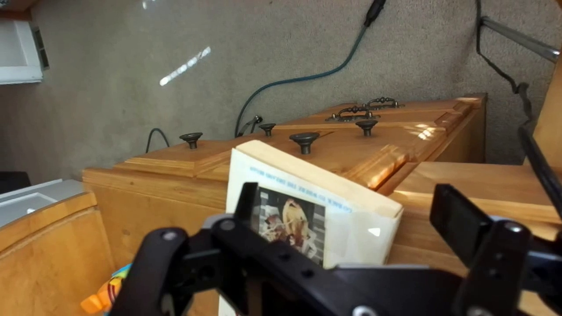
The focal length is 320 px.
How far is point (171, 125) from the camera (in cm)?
163.4
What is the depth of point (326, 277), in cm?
8.1
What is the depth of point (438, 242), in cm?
16.5
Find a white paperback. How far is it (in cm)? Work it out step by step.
Pixel: (322, 214)
Edge pixels: (229, 176), (390, 247)
Size in the image = sqrt((390 - 229)^2 + (247 - 176)^2) = 176 px
True size: about 10.3 cm
Depth = focal length * true size / size in the image = 320 * 10.3 / 176 = 18.7 cm
